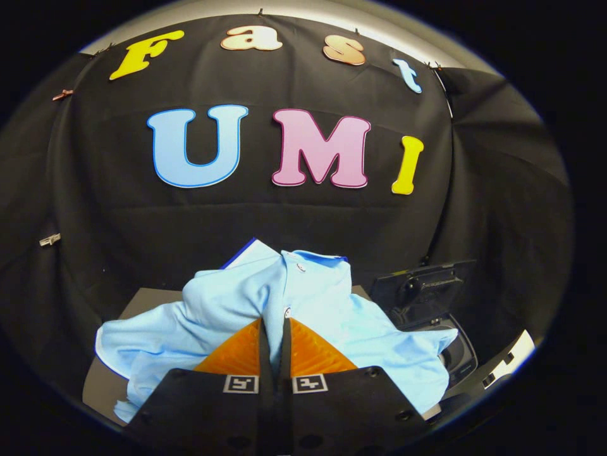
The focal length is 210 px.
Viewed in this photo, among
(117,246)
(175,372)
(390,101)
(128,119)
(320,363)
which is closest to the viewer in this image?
(175,372)

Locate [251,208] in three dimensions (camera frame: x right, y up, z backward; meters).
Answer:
(-0.167, 0.076, -0.658)

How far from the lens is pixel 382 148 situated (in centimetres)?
71.7

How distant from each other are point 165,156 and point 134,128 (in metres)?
0.173

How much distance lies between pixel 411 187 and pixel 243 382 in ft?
3.158

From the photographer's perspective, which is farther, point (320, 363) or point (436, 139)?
point (436, 139)

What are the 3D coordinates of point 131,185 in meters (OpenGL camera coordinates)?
(-0.543, 0.166, -0.482)

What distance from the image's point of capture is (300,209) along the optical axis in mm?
715

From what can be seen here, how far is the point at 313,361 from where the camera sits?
81 mm

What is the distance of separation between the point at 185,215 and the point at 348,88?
0.783 meters

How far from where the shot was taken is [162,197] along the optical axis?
21.26 inches

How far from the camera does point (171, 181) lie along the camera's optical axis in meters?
0.532

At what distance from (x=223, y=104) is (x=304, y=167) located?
0.357 m

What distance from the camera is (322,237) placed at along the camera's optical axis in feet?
2.570

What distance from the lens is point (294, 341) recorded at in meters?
0.101

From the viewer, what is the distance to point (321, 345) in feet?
0.320

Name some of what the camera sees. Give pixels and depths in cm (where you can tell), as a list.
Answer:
- washing machine (459,354)
- grey counter (150,297)
- booth wall (121,209): 49.4 cm
- light blue polo shirt (248,297)

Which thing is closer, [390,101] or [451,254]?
[390,101]
